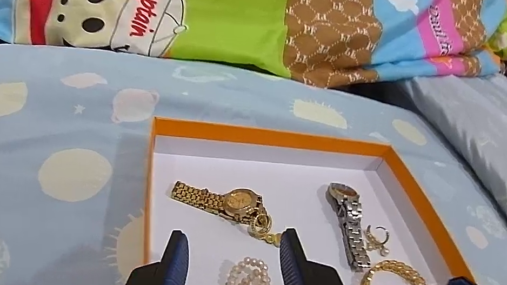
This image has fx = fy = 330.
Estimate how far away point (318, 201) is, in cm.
24.2
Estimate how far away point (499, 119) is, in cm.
43.2
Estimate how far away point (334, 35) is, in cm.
40.7
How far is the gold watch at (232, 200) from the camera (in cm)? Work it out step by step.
Physical span ≈ 2.2 cm
Edges: (224, 218), (239, 188)
Span in the image = √((239 − 224)² + (218 − 188)²) = 34 px
Depth = focal length × physical span ÷ span in the image = 330 × 2.2 ÷ 34 = 21.4 cm
